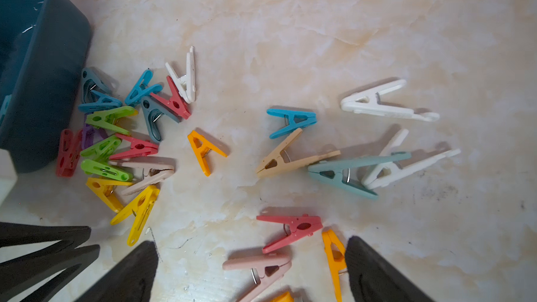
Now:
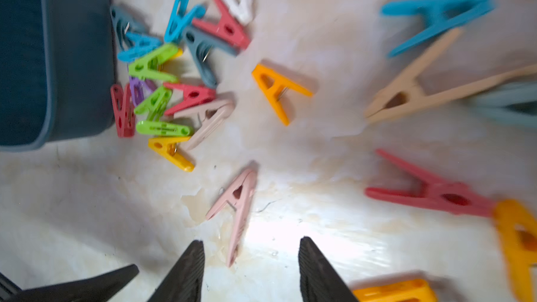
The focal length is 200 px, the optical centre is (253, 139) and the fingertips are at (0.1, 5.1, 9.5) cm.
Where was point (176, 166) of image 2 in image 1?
[108, 207]
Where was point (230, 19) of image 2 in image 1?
[178, 98]
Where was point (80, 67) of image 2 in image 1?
[39, 111]
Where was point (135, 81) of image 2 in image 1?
[88, 129]
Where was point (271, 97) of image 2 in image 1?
[198, 154]
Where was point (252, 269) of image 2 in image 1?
out of view
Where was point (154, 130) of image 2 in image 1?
[96, 169]
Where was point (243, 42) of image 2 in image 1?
[185, 114]
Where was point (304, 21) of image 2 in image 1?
[226, 109]
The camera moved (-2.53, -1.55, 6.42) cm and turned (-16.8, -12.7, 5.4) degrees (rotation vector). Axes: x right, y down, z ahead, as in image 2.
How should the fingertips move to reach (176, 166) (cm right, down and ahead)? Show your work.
Match in image 1: (108, 207)
Lens distortion: small, but non-square pixels can throw off triangulation
Estimated depth ≈ 20.6 cm
Right of the camera ≈ -7.9 cm
Down from the camera ≈ 2.6 cm
From the fingertips = (right, down, depth) - fingertips = (-7.9, 2.6, 20.6) - (0.1, 5.1, 9.5) = (-8.0, -2.5, 11.1) cm
Between the fingers? no
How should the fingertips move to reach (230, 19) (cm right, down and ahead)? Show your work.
Match in image 1: (178, 98)
Lens distortion: small, but non-square pixels can throw off triangulation
Estimated depth ≈ 16.0 cm
Right of the camera ≈ -1.8 cm
Down from the camera ≈ -9.0 cm
From the fingertips = (right, down, depth) - fingertips = (-1.8, -9.0, 16.0) - (0.1, 5.1, 9.5) = (-1.9, -14.1, 6.5) cm
Between the fingers? no
